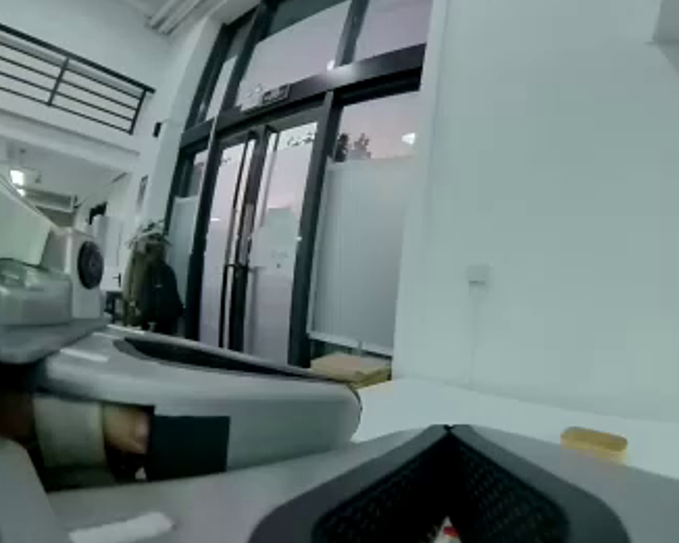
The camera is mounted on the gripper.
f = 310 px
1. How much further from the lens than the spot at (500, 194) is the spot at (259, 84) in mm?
1906 mm
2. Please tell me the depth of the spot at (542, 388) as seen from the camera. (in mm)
982 mm
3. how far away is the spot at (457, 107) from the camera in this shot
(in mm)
1317 mm
